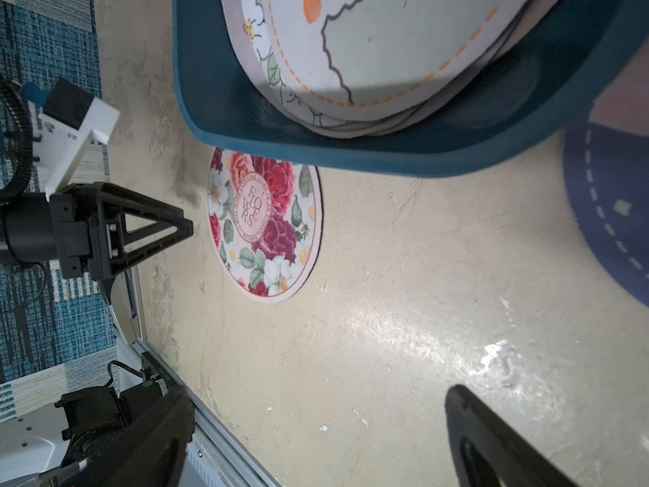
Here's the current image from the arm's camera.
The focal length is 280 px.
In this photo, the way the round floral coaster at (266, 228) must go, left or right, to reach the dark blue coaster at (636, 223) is right.
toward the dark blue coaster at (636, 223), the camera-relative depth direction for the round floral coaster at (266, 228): closer
